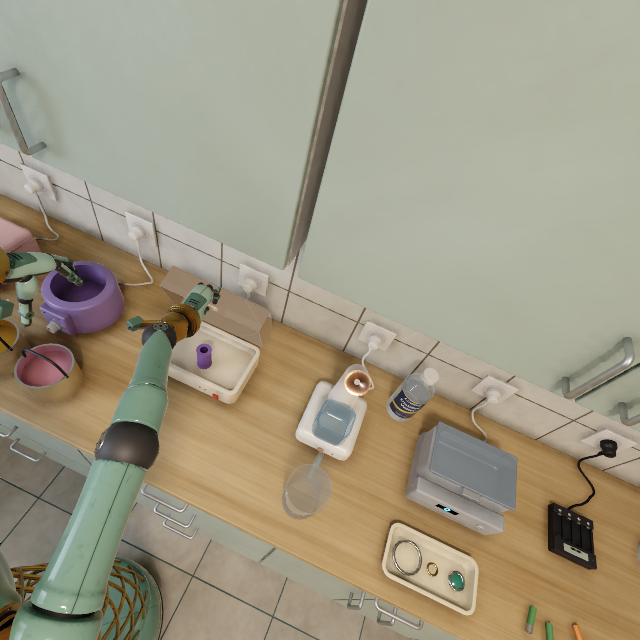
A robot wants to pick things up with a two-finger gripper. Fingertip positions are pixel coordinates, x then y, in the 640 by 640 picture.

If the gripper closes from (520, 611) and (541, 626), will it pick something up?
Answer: Yes

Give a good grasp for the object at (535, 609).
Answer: [[521, 612], [539, 625]]

